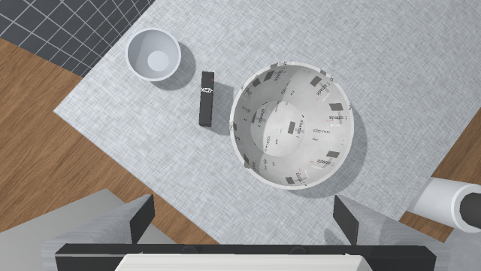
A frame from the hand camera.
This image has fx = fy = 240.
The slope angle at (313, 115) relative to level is 57 deg.
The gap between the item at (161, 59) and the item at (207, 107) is 4 cm.
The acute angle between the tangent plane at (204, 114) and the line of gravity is 90 deg.
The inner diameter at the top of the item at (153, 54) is 8 cm.
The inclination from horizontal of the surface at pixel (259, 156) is 57 deg.
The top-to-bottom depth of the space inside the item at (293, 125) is 8 cm.
